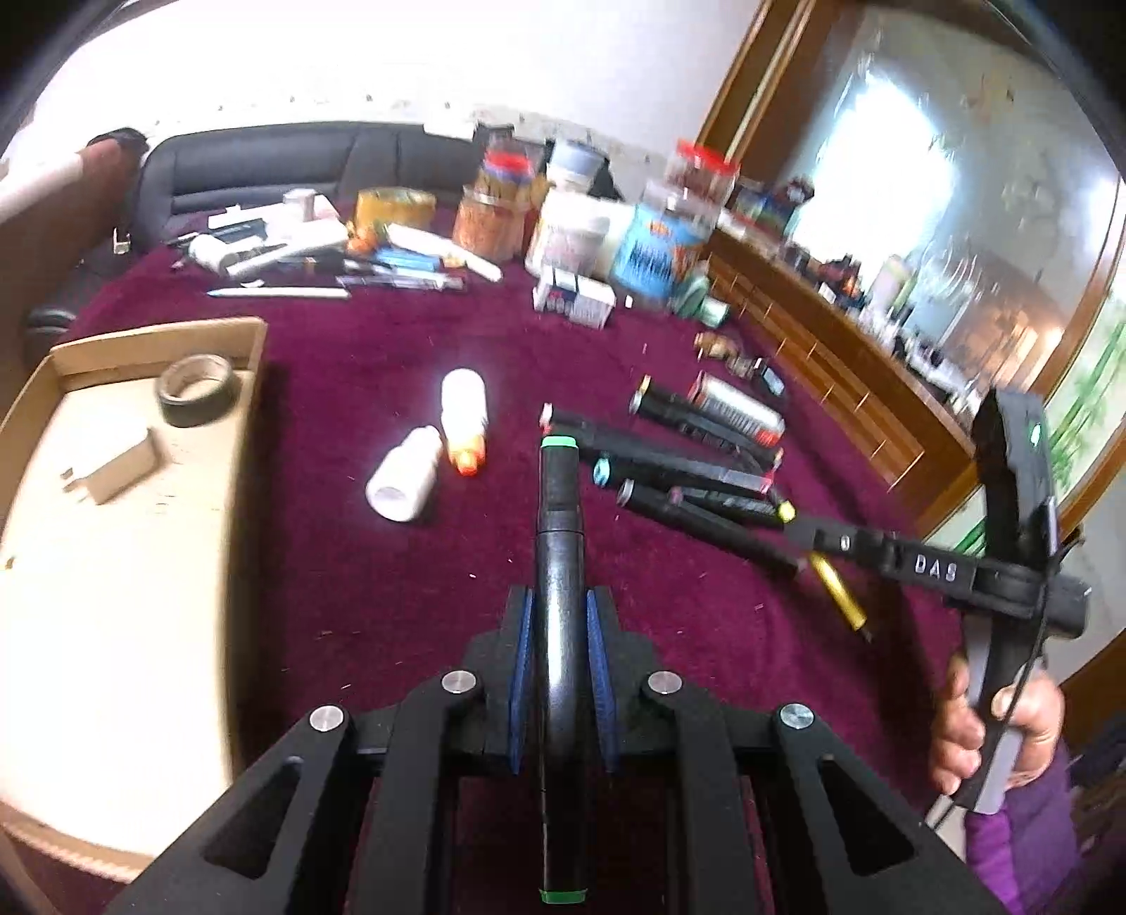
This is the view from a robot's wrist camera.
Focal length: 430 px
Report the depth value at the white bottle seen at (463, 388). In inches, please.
10.1 inches
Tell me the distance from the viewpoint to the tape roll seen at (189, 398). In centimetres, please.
18.0 centimetres
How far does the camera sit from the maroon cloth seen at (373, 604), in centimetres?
17.4 centimetres
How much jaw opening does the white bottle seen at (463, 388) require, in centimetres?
2.7 centimetres
